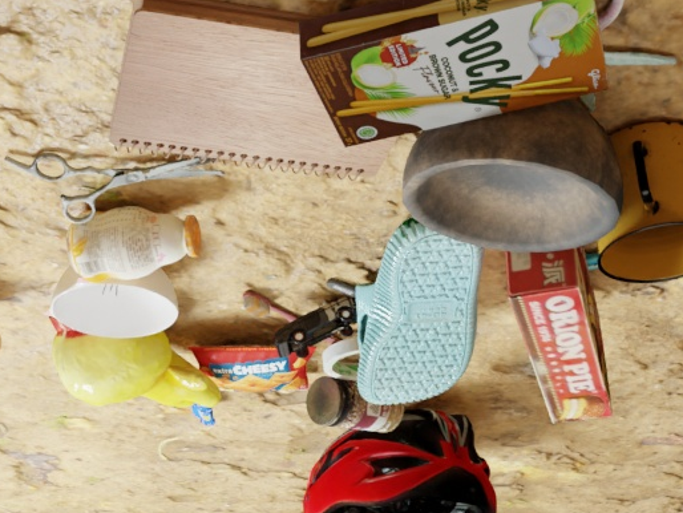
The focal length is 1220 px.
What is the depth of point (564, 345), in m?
1.053
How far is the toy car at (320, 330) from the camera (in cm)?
121.0
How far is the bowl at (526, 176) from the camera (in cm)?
90.8
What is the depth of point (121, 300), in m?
1.097
